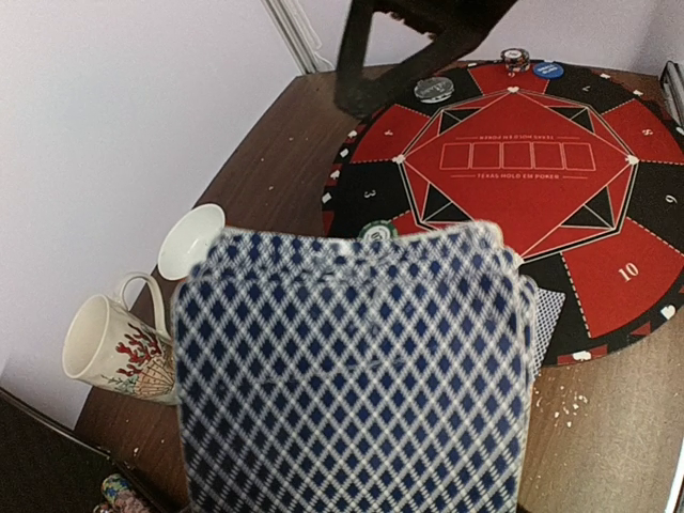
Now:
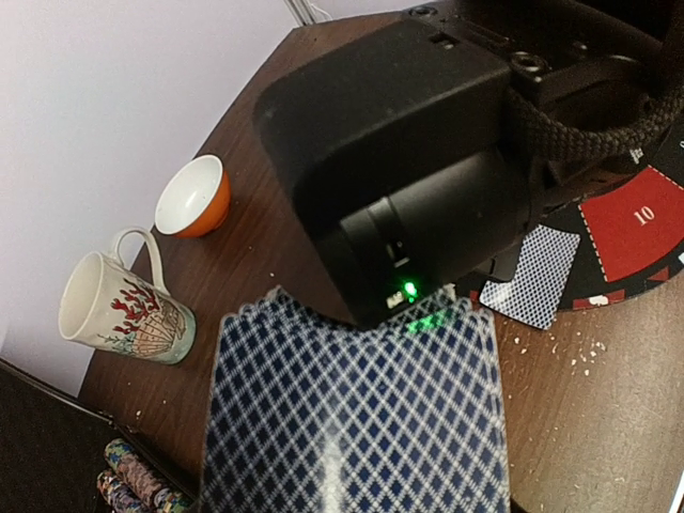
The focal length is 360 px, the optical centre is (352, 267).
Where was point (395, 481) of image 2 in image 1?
moved
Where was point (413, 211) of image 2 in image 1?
moved
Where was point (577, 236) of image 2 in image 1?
[562, 295]
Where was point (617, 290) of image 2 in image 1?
[600, 345]
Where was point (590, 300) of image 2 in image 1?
[574, 356]
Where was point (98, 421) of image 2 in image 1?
[96, 456]
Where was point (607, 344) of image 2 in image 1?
[589, 397]
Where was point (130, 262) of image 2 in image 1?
[131, 301]
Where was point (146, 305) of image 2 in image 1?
[149, 349]
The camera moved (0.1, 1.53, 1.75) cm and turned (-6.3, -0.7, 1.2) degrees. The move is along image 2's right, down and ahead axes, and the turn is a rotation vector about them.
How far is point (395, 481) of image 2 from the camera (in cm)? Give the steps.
Match in image 1: it moved, so can't triangulate
Depth by eye: about 5.0 cm
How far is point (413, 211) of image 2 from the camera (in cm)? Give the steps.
Match in image 1: it moved, so can't triangulate
Depth by eye: about 7.3 cm
